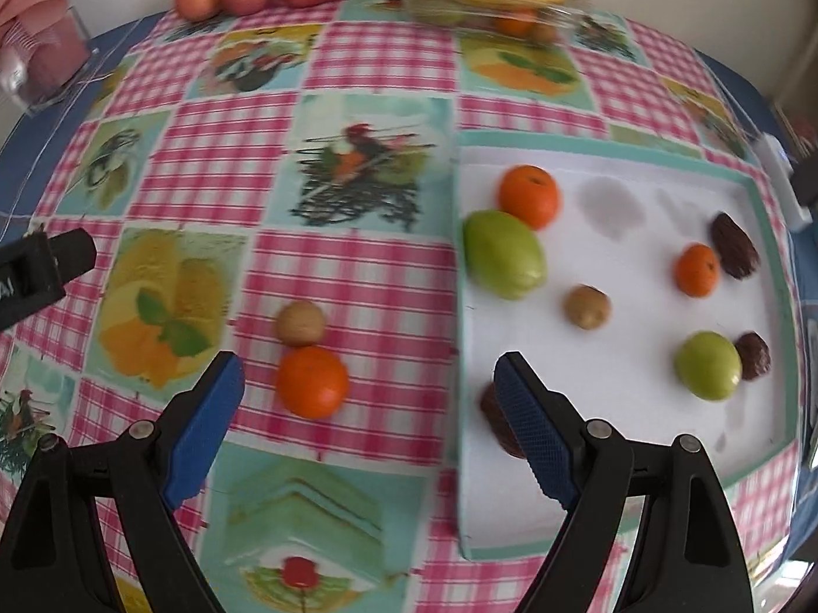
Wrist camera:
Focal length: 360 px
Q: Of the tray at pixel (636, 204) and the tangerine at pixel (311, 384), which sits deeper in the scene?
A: The tray lies farther out.
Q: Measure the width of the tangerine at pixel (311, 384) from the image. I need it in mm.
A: Around 33 millimetres across.
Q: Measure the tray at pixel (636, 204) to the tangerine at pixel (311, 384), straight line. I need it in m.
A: roughly 0.237 metres
